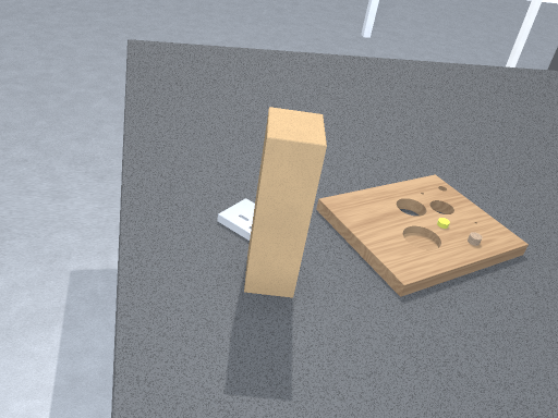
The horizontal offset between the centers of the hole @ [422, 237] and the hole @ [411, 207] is 6.9 cm.
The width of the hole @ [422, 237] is 5.0 cm.
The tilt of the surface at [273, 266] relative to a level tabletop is 90°.
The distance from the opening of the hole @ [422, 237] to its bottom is 1.1 cm.
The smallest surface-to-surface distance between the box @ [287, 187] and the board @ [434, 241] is 8.6 cm.
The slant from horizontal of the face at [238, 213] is 2°.
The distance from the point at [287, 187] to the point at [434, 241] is 28.5 cm.
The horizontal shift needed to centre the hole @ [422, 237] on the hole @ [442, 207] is 9.1 cm.
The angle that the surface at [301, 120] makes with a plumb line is 90°.
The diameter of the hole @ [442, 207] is 3.5 cm.
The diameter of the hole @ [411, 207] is 4.2 cm.
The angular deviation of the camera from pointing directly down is 56°.
